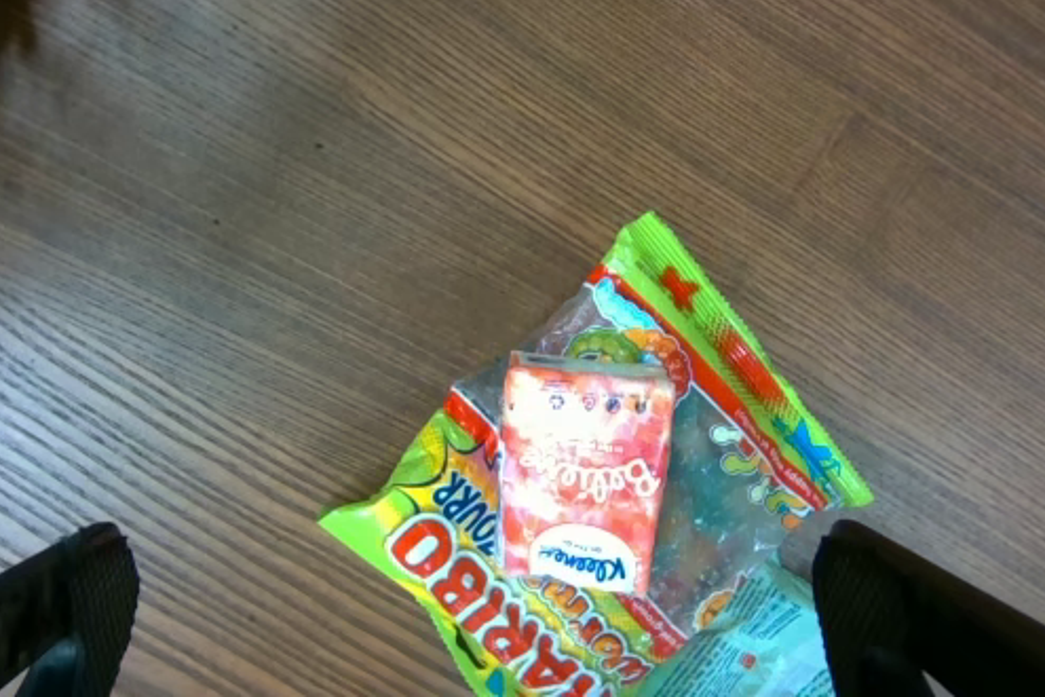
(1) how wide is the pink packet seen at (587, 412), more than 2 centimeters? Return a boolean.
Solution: True
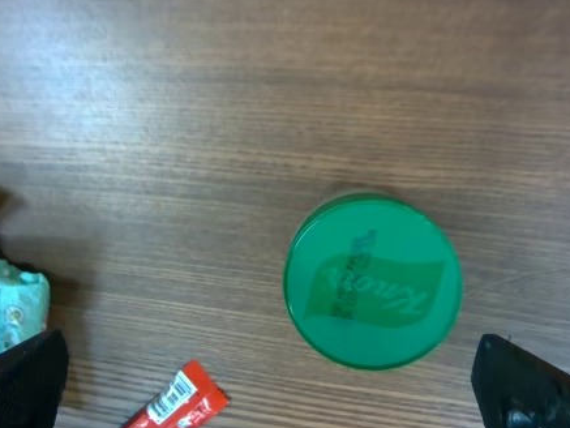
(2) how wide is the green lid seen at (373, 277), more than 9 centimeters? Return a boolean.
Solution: False
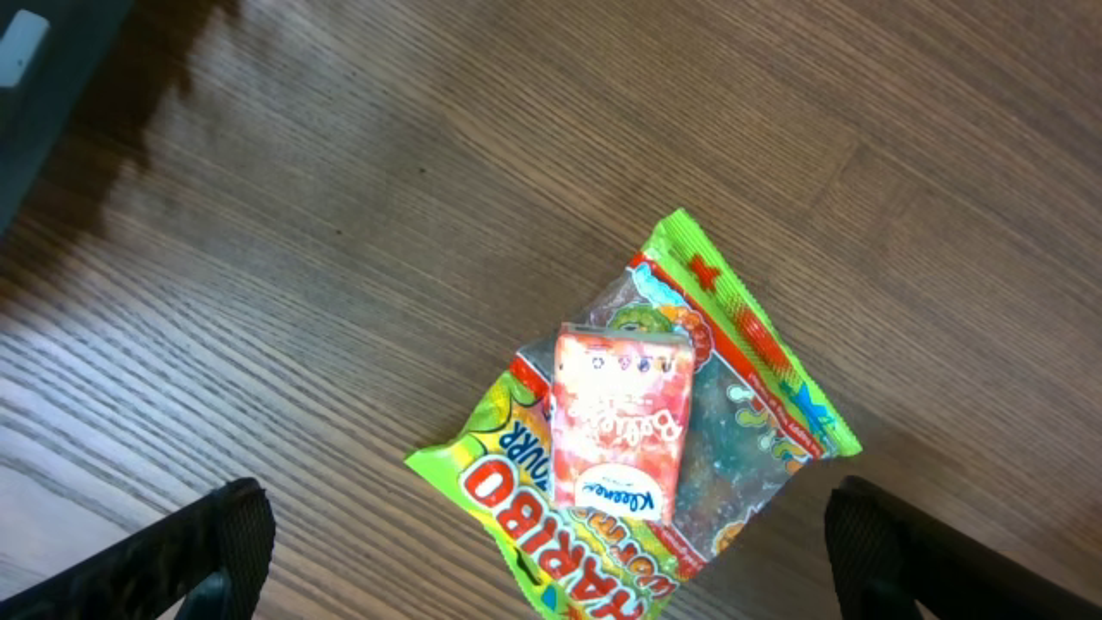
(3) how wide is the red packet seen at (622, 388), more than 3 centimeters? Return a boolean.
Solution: True
